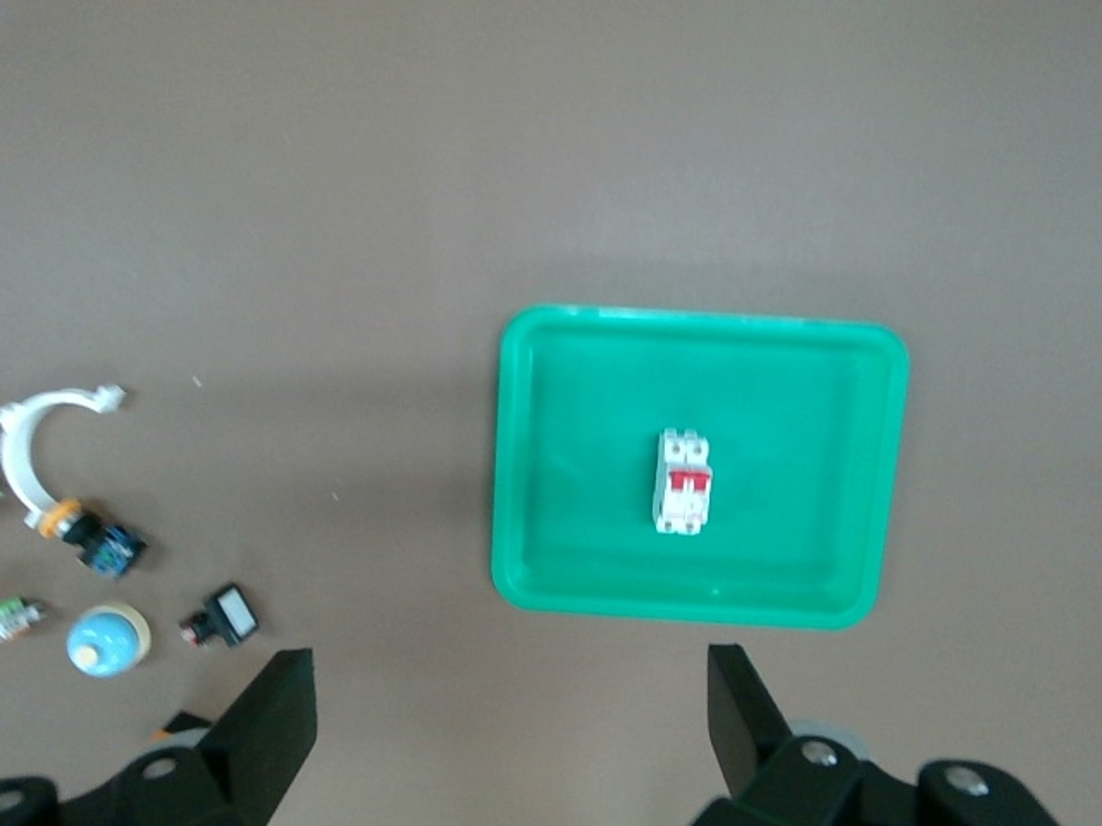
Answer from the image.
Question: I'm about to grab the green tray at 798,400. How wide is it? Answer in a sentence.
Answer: It's about 33.3 centimetres across.

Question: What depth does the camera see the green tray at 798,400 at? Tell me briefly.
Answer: Close to 57.0 centimetres.

